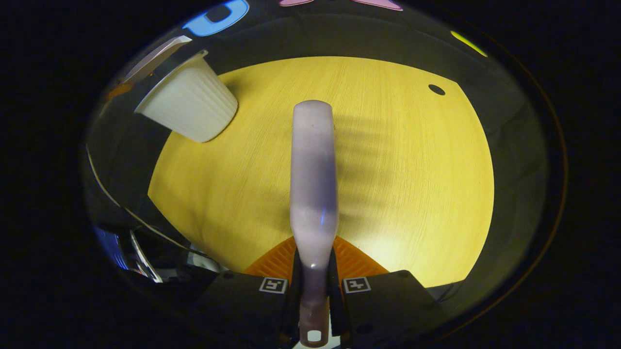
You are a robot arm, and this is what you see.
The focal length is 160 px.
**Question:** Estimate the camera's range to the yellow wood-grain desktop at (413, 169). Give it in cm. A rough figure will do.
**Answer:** 19

